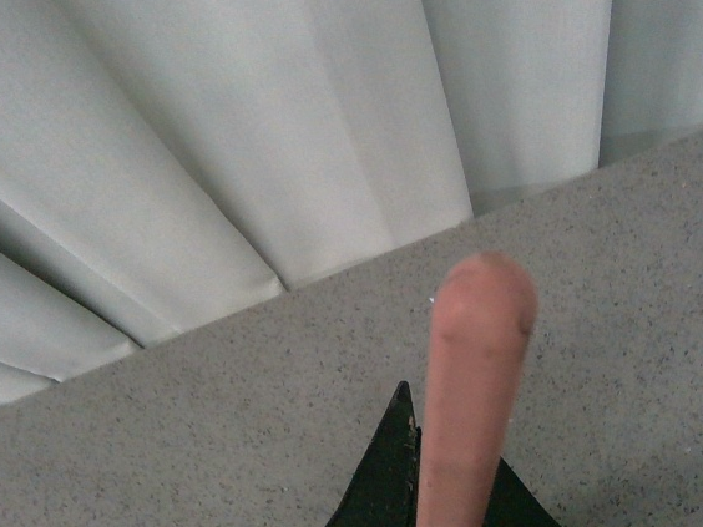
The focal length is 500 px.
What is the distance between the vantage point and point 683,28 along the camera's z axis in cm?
35.1

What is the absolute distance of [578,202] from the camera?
0.373 m

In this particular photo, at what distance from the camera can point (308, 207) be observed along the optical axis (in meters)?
0.370

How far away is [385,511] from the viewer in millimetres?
64

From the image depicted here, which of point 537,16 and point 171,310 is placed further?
point 171,310

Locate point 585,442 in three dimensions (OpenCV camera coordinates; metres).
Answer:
(0.135, 0.104, 0.278)

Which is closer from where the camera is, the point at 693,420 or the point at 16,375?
the point at 693,420

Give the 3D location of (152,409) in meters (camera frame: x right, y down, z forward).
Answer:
(-0.157, 0.115, 0.389)

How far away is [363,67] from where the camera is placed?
0.919 feet

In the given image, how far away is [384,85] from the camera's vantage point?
0.293 meters

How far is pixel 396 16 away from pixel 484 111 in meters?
0.120

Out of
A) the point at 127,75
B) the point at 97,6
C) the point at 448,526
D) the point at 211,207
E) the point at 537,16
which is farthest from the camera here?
the point at 211,207

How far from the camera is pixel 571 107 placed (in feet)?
1.138

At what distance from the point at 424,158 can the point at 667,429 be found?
0.726ft

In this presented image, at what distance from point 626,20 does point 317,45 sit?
9.64 inches

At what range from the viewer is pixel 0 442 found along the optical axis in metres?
0.420

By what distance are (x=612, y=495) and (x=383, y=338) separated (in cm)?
17.1

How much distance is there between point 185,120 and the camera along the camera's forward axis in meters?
0.306

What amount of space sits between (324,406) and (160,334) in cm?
17.7

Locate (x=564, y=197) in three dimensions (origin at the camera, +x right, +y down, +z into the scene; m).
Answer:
(0.164, -0.051, 0.380)

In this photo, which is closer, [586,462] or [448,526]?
[448,526]

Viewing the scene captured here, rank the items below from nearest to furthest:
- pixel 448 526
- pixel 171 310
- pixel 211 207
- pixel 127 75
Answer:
pixel 448 526 < pixel 127 75 < pixel 211 207 < pixel 171 310

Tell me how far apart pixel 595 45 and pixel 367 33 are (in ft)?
0.495
